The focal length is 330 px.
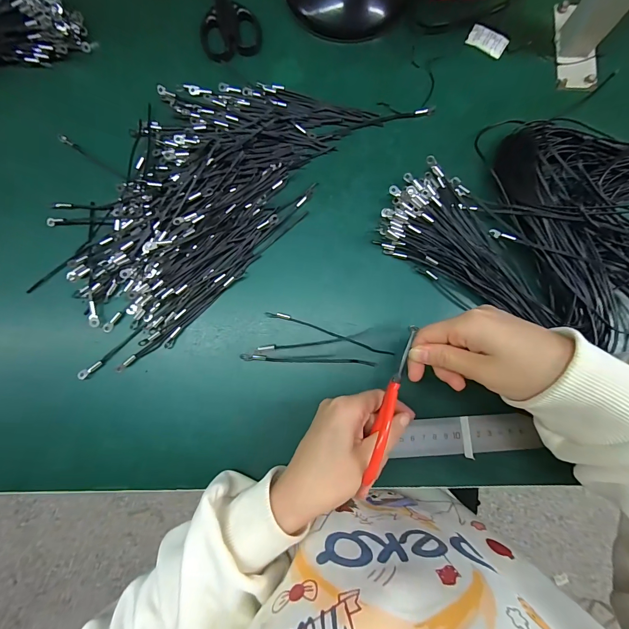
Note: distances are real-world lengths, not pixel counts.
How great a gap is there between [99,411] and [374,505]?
0.272 meters

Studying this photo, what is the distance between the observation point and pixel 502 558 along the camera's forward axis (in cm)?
26.8

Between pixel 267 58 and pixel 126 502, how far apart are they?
3.801 ft

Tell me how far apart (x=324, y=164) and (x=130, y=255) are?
0.209 meters

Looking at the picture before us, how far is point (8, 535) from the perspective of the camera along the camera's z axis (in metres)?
0.922

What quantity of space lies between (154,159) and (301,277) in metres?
0.189

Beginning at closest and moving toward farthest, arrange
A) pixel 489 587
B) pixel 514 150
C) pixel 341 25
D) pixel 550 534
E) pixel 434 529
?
pixel 489 587
pixel 434 529
pixel 514 150
pixel 341 25
pixel 550 534

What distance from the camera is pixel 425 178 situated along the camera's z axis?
335 mm

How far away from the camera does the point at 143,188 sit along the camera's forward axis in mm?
316

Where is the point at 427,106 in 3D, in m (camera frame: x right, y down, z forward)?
(0.116, -0.215, 0.345)

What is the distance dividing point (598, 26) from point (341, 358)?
405 mm

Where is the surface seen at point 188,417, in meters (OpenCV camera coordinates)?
(-0.118, 0.096, 0.305)

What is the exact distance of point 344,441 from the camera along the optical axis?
0.751 feet

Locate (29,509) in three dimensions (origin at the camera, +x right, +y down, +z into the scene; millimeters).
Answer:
(-825, 565, 934)

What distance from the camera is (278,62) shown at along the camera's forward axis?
35.0 centimetres

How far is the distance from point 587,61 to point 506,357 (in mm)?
364

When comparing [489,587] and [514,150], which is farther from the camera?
[514,150]

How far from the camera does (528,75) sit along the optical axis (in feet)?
1.149

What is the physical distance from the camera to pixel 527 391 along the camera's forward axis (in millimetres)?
204

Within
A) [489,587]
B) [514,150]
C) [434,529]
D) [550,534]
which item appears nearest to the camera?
[489,587]

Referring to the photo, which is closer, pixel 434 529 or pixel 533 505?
pixel 434 529

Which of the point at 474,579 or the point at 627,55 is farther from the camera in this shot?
the point at 627,55

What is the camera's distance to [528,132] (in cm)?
31.5
